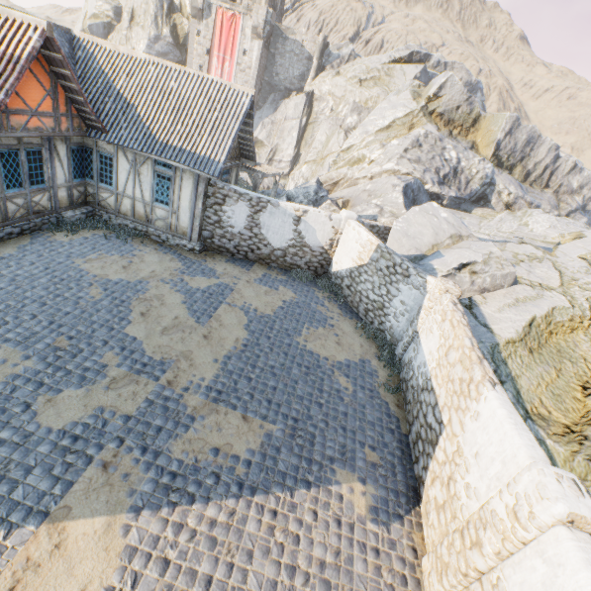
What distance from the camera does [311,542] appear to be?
220 inches

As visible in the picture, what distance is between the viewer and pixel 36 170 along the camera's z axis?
1101cm

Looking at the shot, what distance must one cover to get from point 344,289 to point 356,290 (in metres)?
0.84

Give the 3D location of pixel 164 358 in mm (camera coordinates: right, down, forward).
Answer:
(-3409, 1658, 8217)

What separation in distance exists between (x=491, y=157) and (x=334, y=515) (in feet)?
98.2

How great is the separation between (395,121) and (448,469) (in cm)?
3040

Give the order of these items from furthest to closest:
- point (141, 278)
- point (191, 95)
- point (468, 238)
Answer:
point (468, 238)
point (191, 95)
point (141, 278)

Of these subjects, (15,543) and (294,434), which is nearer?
(15,543)

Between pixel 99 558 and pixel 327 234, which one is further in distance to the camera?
pixel 327 234

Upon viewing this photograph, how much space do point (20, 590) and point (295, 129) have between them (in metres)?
43.3

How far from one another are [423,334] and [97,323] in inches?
371

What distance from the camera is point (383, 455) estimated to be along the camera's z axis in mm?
7591

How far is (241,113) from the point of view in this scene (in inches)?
487

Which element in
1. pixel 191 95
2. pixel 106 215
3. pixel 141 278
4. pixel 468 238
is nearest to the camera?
pixel 141 278

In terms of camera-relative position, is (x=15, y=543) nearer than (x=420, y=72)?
Yes

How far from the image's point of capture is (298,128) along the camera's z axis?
129 feet

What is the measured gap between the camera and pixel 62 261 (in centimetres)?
1050

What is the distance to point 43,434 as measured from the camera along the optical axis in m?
5.85

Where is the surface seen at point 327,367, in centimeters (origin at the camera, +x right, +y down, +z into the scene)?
(97, 224, 975)

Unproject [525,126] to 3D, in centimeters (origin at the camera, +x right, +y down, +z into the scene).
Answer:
(1897, -1396, 2648)

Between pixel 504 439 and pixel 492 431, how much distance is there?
0.33 meters

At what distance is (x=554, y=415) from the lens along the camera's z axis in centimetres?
767

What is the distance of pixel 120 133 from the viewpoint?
12.0m
